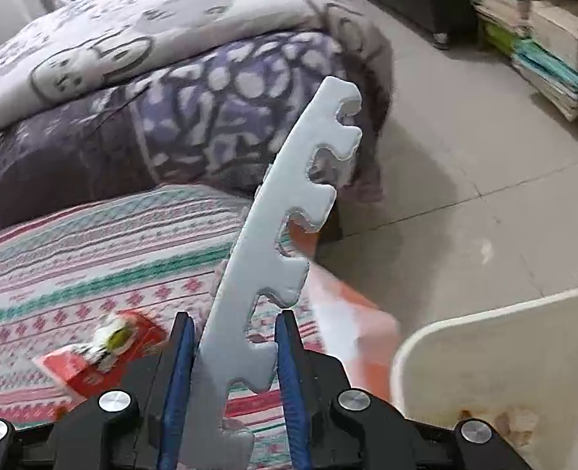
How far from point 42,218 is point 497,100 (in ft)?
3.231

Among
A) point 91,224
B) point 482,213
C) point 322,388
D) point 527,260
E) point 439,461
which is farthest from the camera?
point 482,213

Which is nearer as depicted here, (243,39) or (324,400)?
(324,400)

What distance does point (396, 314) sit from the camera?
585 mm

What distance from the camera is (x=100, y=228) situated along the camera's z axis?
435 mm

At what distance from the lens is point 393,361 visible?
293mm

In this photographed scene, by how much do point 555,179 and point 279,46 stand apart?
58.8cm

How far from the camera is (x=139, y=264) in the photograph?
0.382m

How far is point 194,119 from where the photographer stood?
464 millimetres

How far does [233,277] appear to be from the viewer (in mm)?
112

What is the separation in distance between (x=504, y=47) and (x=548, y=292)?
717 millimetres

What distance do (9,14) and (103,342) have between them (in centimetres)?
268.1

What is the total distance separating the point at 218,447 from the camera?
10.5 centimetres

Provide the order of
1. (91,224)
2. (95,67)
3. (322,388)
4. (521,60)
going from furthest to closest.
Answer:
1. (521,60)
2. (95,67)
3. (91,224)
4. (322,388)

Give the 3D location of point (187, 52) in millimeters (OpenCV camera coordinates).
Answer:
(-129, -241, 485)

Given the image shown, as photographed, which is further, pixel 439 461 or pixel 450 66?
pixel 450 66

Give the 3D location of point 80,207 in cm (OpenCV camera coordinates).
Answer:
(-27.2, -3.6, 48.0)

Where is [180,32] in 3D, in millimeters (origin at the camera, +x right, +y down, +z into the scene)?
(-140, -274, 483)

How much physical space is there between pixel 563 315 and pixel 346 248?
44.0 cm

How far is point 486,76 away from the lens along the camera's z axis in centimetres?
93.4

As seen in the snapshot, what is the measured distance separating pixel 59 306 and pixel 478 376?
1.319ft

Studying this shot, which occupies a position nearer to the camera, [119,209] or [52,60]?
[119,209]

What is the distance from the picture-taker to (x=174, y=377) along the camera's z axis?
86 millimetres
